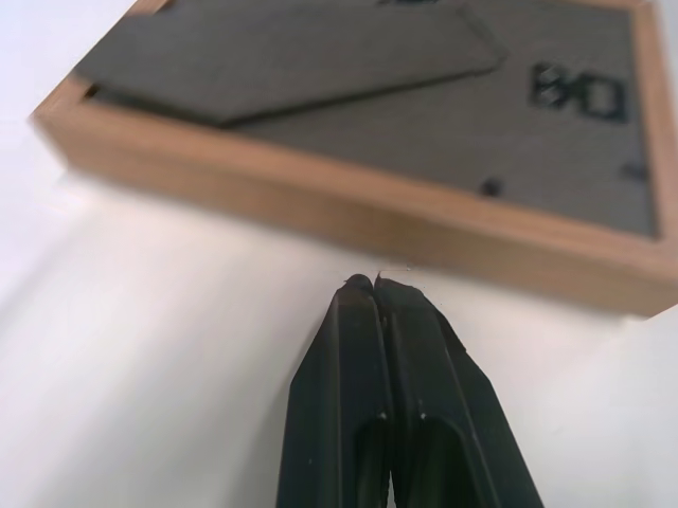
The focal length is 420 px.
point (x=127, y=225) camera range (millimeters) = 116
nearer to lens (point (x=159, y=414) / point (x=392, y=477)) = point (x=392, y=477)
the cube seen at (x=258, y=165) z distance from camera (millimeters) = not in this picture
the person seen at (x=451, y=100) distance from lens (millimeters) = not found
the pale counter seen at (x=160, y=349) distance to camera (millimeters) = 101
